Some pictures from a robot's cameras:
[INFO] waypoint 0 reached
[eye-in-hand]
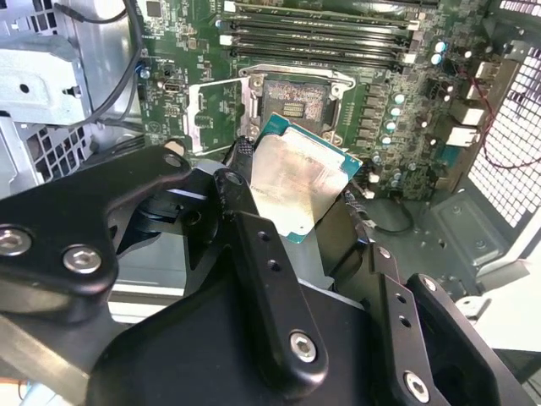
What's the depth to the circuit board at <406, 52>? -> 27.2 centimetres.
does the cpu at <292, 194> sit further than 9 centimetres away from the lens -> Yes.
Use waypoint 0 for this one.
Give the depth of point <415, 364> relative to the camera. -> 7.2 centimetres.
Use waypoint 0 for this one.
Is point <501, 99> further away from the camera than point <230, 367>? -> Yes.
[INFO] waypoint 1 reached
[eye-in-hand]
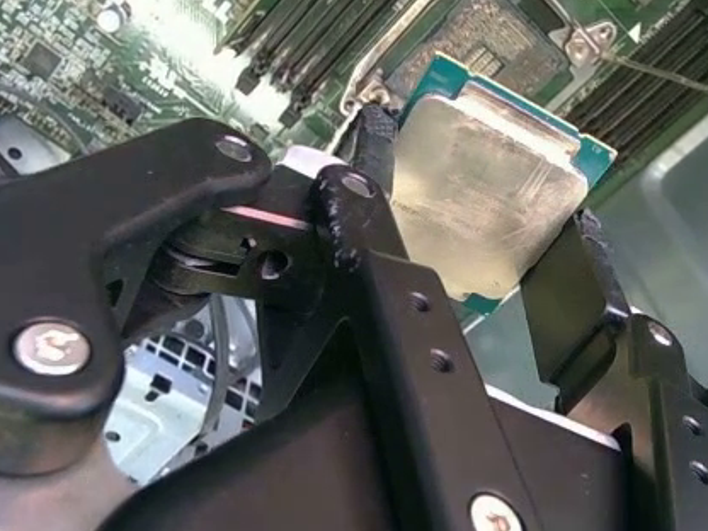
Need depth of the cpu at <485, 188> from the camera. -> 13.9 centimetres.
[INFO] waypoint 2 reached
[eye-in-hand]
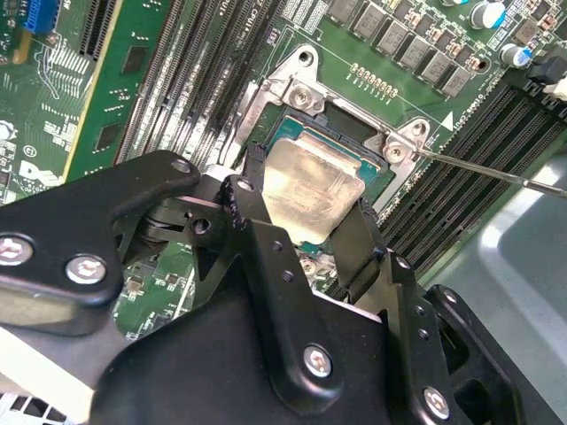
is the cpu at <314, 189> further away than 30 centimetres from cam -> No.
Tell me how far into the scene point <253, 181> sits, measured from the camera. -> 12.1 centimetres.
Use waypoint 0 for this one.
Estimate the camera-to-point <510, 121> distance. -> 25.6 centimetres.
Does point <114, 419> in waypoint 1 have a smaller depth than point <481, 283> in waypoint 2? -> No.
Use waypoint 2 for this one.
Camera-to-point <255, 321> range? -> 7.1 centimetres.
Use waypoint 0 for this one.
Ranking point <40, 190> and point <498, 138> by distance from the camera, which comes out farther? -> Point <498, 138>.
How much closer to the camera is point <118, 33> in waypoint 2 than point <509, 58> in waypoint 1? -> 16.8 centimetres.
